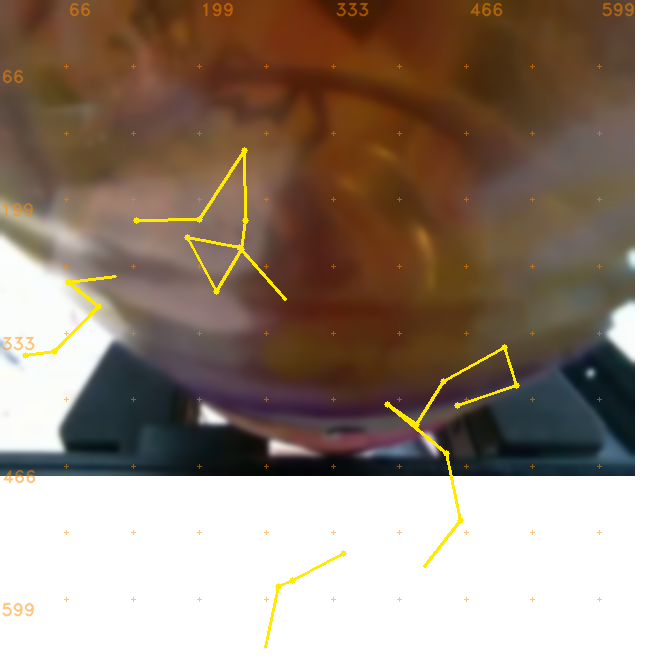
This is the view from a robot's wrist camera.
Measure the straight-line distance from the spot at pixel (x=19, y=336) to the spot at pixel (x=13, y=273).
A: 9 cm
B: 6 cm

B: 6 cm

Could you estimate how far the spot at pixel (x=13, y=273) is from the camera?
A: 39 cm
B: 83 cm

A: 39 cm

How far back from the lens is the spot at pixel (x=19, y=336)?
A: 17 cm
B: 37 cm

B: 37 cm

